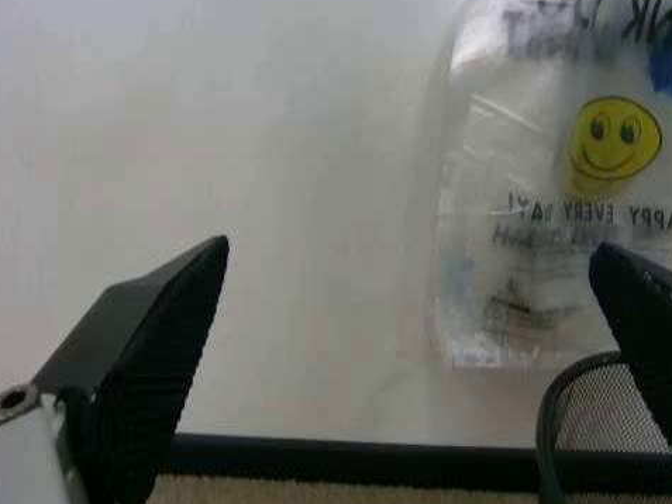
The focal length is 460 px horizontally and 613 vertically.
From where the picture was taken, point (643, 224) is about 45.3 cm away.
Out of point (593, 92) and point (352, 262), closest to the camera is point (593, 92).
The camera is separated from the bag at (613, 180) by 44.0 cm.
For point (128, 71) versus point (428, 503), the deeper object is point (428, 503).
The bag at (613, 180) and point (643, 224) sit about 5.4 cm from each other.
